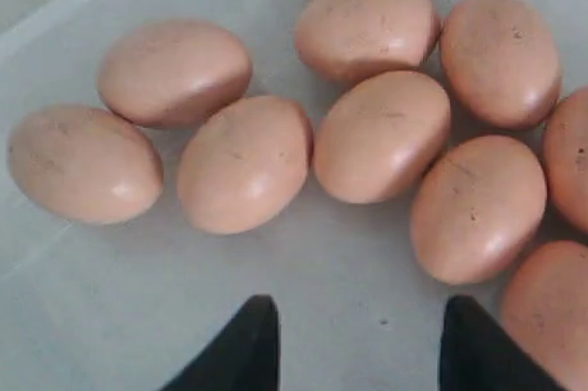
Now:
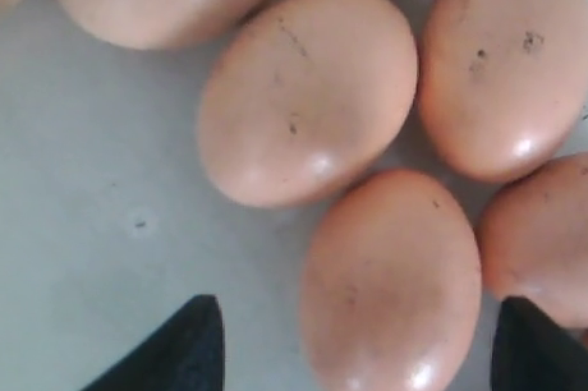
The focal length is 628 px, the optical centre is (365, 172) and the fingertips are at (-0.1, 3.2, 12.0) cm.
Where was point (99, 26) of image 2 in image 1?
[345, 192]
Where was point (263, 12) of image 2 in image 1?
[437, 161]
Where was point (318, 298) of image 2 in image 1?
[517, 330]
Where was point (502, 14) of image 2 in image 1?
out of view
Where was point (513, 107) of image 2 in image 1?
out of view
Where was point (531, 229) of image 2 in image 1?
out of view
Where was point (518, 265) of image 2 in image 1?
out of view
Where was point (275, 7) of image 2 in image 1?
[443, 157]
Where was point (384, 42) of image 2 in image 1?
[516, 158]
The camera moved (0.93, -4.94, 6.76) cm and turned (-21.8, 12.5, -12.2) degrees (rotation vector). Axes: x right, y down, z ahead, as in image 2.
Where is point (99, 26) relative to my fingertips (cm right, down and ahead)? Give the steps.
Match in image 1: (345, 192)
Lens distortion: small
With the camera's turn undone = (345, 192) rotated by (21.8, -12.5, 12.2) degrees = (221, -80)
Disparity in x = 221 − 99 = 122 px
Pixels from centre = 221 − 365 = -144 px
Depth = (focal length × move right − pixels from centre × move ahead) ÷ disparity = (628 × 0.93 − (-144) × 6.76) ÷ 122 = (584.04 − (-973.44)) ÷ 122 = 1557.48 ÷ 122 = 12.8 cm
Right of the camera = (x − centre x) × depth ÷ focal length = (99 − 365) × 12.8 ÷ 628 = -5.4 cm
Down from the camera = (y − centre y) × depth ÷ focal length = (26 − 172) × 12.8 ÷ 628 = -3.0 cm
Offset = (right, down, depth) − fingertips = (-5.4, -3.0, 12.8) − (-0.1, 3.2, 12.0) = (-5.3, -6.2, 0.8) cm
Between the fingers? no
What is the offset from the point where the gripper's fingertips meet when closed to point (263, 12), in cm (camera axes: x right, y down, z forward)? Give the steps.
Match in image 1: (437, 161)
Lens distortion: small
With the camera's turn undone = (437, 161) rotated by (21.8, -12.5, 12.2) degrees = (327, -89)
Disparity in y = -89 − 12 = -101 px
Pixels from centre = -89 − 172 = -261 px
Depth = (focal length × move down − pixels from centre × move ahead) ÷ disparity = (628 × (-4.94) − (-261) × 6.76) ÷ (-101) = (-3102.32 − (-1764.36)) ÷ (-101) = -1337.96 ÷ (-101) = 13.2 cm
Right of the camera = (x − centre x) × depth ÷ focal length = (263 − 365) × 13.2 ÷ 628 = -2.1 cm
Down from the camera = (y − centre y) × depth ÷ focal length = (12 − 172) × 13.2 ÷ 628 = -3.4 cm
Offset = (right, down, depth) − fingertips = (-2.1, -3.4, 13.2) − (-0.1, 3.2, 12.0) = (-2.0, -6.6, 1.2) cm
Between the fingers? no
